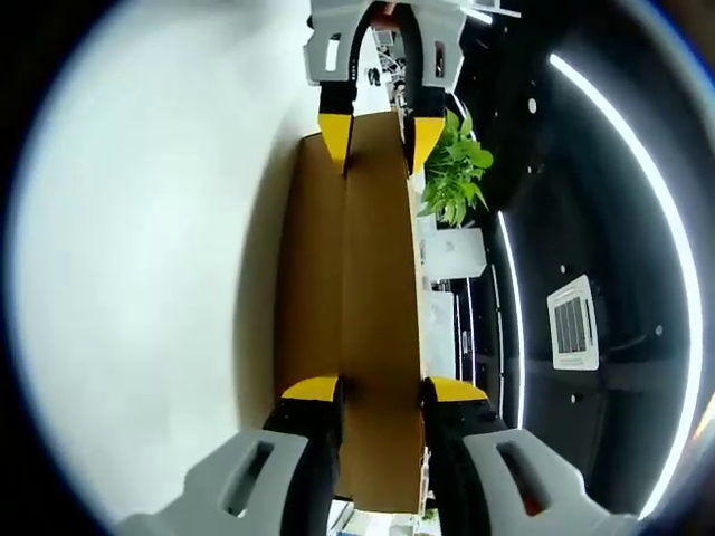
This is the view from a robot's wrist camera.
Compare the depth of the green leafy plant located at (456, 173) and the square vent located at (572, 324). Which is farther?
The square vent.

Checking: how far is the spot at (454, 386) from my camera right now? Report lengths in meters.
About 0.09 meters.

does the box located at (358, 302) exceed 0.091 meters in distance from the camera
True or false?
True.

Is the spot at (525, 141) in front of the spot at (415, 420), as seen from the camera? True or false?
False.

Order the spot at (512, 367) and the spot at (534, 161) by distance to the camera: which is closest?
The spot at (534, 161).

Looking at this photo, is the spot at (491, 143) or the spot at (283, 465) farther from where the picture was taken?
The spot at (491, 143).

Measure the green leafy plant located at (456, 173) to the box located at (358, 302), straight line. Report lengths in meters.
About 0.61 meters.

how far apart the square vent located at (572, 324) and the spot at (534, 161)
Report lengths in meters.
About 2.21 meters.

